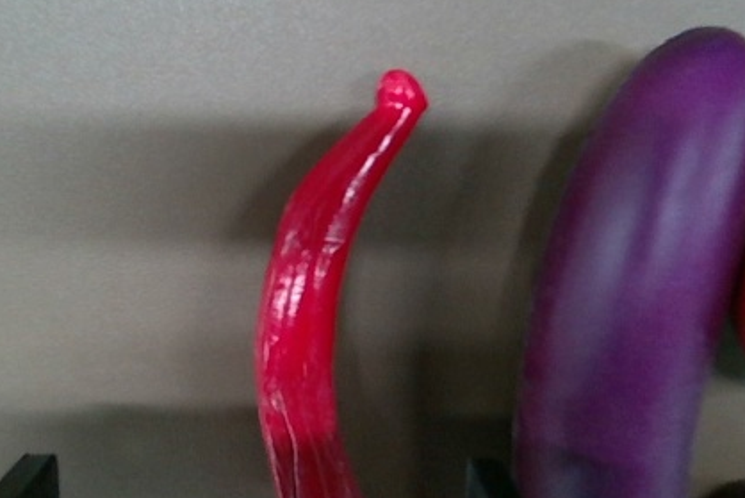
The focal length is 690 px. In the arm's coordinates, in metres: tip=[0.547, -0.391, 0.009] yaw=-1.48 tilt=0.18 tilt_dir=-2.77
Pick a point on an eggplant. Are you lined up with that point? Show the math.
Eggplant: pixel (633, 327)
Going straight down, the gripper lands at: (265, 470)
Offset right in the image ≈ 0.075 m
Offset up in the image ≈ 0.042 m
Image right, in the arm's axes = (cos(yaw), sin(yaw)) = (cos(-1.48), sin(-1.48)) = (0.091, -0.996)
Image up, in the arm's axes = (-sin(yaw), cos(yaw)) = (0.996, 0.091)
Move = offset right × image right + offset up × image up = 0.075 × (0.091, -0.996) + 0.042 × (0.996, 0.091) = (0.049, -0.071) m
New position = tip + move = (0.547, -0.391) + (0.049, -0.071) = (0.596, -0.462) m
Distance to move = √(0.049² + (-0.071)²) = 0.086 m
Lined up (within 0.02 m)? 0.086 ≥ 0.02, so no
